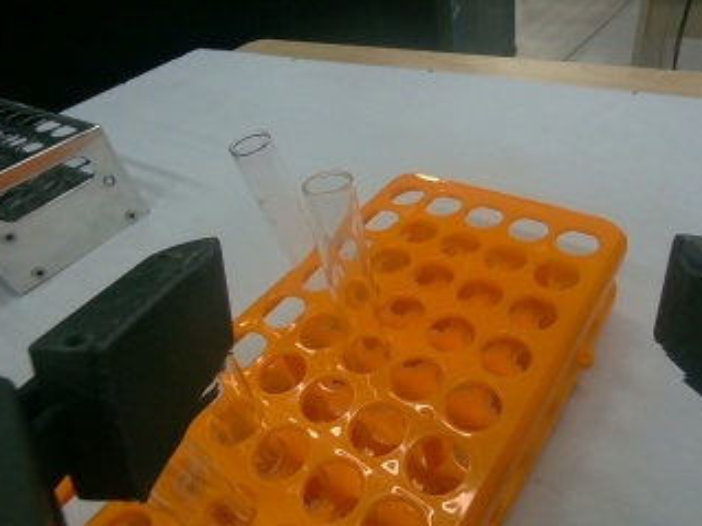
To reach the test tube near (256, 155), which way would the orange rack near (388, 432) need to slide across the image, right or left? Left
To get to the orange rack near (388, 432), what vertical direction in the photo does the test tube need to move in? Down
